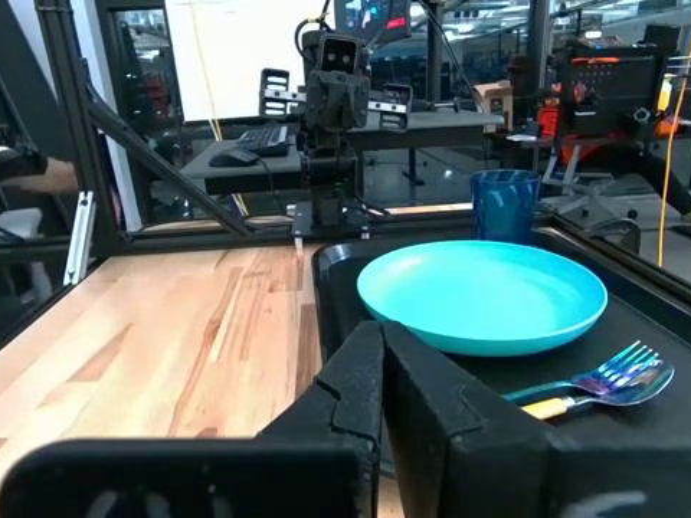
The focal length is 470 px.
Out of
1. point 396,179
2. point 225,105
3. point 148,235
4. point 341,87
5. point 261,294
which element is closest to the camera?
point 341,87

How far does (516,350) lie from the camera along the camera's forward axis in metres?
0.39

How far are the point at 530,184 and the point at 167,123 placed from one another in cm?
341.7

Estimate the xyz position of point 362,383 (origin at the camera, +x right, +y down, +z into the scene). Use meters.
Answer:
(0.003, 0.019, 0.072)

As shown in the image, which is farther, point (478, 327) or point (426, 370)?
point (478, 327)

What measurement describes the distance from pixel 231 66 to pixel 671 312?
2930 mm

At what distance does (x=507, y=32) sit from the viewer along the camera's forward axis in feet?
11.34

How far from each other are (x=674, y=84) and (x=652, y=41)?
9.41 inches

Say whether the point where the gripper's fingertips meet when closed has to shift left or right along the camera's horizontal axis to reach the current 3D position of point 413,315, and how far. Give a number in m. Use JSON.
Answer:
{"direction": "right", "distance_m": 0.062}

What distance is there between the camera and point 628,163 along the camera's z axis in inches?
114.73

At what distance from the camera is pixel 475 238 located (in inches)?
25.54

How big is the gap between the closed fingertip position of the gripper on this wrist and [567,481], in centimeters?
7.4

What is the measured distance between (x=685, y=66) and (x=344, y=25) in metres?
1.70

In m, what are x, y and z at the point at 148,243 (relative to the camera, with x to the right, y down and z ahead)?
(-0.317, -0.025, 0.747)

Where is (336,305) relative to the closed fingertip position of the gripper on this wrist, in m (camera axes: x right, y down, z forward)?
(-0.020, 0.035, 0.423)

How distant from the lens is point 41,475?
3.4 centimetres

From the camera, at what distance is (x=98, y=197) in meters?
0.70

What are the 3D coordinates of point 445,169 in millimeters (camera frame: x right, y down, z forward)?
(809, -731, 3793)

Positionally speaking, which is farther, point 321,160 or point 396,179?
point 396,179

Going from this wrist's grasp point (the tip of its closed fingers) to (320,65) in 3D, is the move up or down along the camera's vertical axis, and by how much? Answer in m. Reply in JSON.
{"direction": "up", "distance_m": 0.260}

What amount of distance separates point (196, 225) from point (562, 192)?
3262 mm

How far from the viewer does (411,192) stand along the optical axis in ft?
12.18

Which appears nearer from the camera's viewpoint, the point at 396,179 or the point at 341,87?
the point at 341,87

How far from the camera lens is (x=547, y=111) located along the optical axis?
7.470 feet

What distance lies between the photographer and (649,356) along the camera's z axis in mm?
371

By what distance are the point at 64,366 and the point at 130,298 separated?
5.97 inches

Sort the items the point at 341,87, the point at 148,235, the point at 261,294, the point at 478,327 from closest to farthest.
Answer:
the point at 478,327 < the point at 341,87 < the point at 261,294 < the point at 148,235
